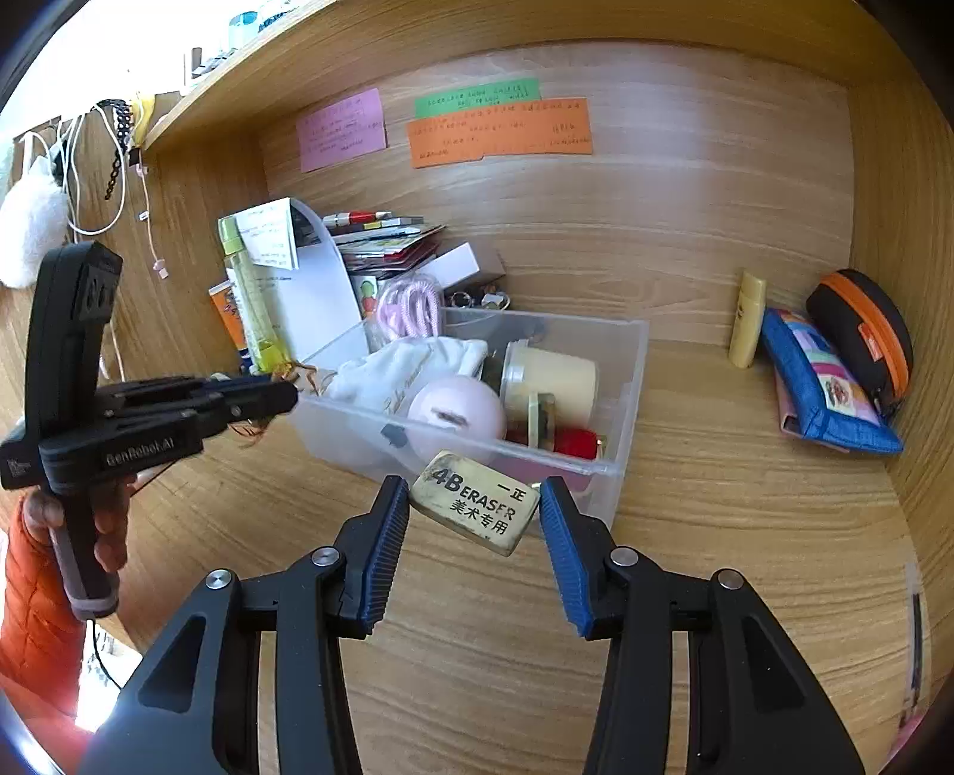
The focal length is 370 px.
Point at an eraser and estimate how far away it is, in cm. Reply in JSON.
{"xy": [475, 499], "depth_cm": 11.7}
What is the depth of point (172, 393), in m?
0.167
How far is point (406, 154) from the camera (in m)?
0.366
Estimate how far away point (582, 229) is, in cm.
35.4
